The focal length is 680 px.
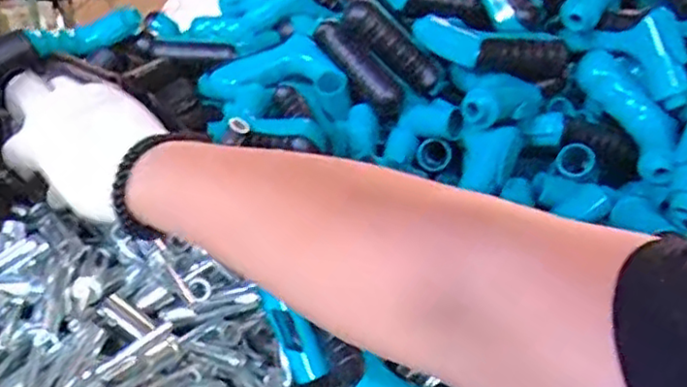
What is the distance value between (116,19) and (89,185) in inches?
13.91

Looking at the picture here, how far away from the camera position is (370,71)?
638 mm

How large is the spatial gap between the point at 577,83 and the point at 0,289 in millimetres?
537

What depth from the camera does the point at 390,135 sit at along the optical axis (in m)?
0.661

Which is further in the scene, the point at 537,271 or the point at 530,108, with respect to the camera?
the point at 530,108

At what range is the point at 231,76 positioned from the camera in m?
0.691

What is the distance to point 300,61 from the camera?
67.2cm

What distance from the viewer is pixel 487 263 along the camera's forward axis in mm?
283

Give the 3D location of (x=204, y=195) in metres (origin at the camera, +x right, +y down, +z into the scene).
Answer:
(-0.079, 0.001, 0.385)

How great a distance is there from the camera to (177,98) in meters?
0.699

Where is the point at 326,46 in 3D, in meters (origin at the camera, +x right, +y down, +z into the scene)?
(-0.017, -0.139, 0.652)

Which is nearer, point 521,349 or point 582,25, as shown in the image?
point 521,349

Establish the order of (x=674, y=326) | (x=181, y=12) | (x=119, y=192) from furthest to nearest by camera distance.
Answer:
1. (x=181, y=12)
2. (x=119, y=192)
3. (x=674, y=326)

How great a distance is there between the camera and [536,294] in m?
0.271

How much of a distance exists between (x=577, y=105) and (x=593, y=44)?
0.195ft

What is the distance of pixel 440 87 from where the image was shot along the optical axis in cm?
67.1

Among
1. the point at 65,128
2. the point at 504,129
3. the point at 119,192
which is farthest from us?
the point at 504,129

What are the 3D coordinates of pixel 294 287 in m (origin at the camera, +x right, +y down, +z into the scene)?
(-0.026, 0.049, 0.350)

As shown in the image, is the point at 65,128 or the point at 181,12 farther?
the point at 181,12

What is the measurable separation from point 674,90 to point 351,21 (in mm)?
307

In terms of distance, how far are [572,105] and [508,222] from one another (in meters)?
0.440

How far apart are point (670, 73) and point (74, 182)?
0.528 m

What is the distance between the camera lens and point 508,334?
0.265 m
